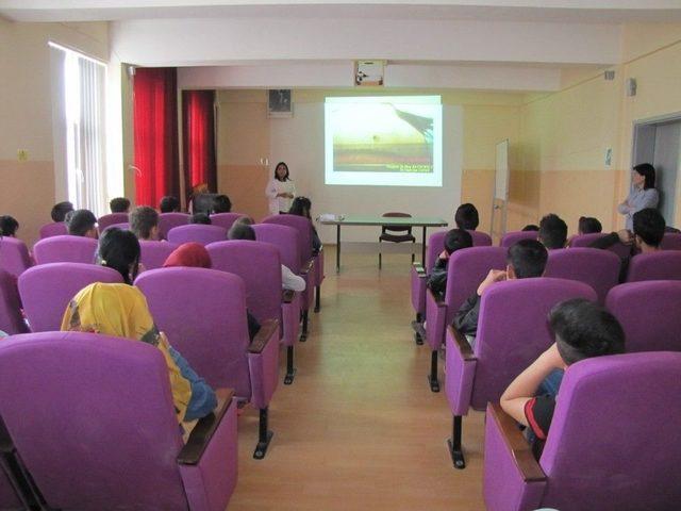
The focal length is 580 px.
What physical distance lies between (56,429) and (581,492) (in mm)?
1320

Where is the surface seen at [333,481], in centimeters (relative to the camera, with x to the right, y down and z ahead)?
(-3, 94, 243)

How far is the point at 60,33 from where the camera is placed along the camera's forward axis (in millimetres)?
5664

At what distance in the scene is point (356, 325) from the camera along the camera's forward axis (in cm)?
492

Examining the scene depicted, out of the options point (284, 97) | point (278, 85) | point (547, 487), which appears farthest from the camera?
point (284, 97)

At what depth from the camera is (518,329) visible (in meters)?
2.25

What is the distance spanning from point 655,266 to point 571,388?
1.96 metres

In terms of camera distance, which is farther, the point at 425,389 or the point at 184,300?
the point at 425,389

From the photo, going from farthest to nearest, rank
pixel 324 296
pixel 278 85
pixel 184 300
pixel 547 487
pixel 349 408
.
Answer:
pixel 278 85 > pixel 324 296 > pixel 349 408 > pixel 184 300 > pixel 547 487

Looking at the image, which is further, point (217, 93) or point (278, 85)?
point (217, 93)

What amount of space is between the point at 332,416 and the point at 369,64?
473 centimetres

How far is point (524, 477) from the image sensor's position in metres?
1.46

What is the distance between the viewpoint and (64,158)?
5879 mm

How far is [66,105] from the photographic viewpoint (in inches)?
234

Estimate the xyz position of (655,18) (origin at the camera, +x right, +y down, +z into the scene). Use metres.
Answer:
(2.56, -1.92, 4.74)

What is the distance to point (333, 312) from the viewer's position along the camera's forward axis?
211 inches

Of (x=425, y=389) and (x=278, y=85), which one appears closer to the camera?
(x=425, y=389)

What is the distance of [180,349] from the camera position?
240cm

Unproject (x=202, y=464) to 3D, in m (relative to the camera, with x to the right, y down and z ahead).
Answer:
(-0.36, 0.54, 1.51)

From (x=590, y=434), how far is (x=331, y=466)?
144 centimetres

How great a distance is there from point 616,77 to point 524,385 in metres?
6.03

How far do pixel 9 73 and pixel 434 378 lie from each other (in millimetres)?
4280

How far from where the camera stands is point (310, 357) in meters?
4.07
